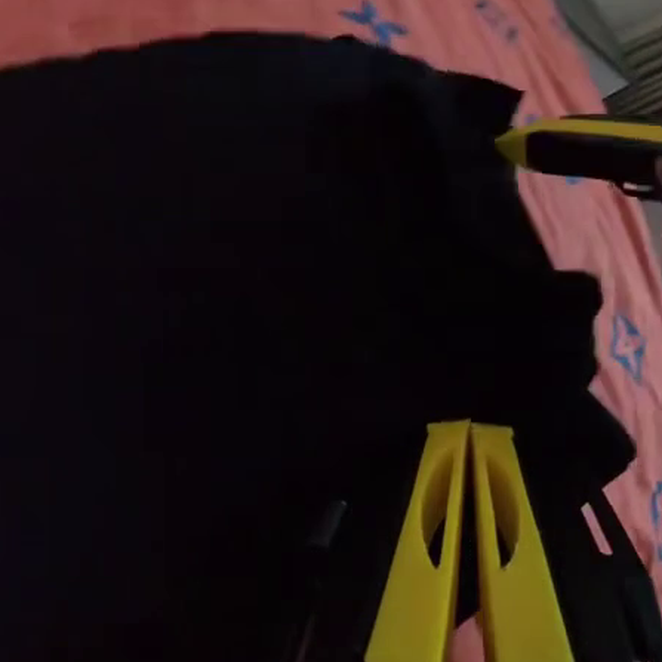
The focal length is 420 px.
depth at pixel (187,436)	13 cm
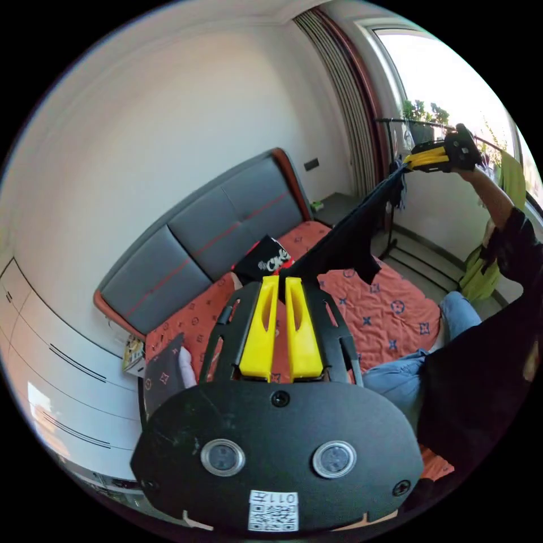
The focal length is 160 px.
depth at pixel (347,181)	143 cm
